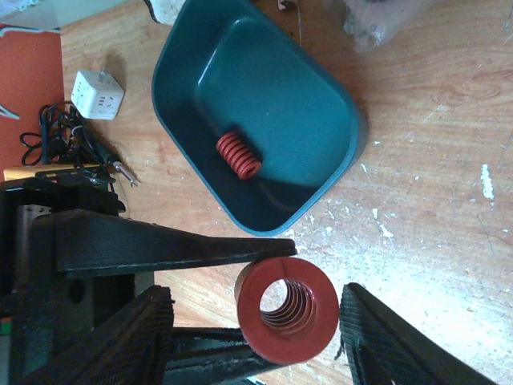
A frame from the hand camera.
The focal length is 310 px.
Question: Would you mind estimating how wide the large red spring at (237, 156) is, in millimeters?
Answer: 28 millimeters

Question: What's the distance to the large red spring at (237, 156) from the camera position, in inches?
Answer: 14 inches

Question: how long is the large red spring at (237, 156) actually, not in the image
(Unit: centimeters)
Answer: 6 centimeters

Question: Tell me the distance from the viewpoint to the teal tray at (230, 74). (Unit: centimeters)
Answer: 38 centimeters

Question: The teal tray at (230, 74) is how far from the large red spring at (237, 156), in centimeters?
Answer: 11 centimeters

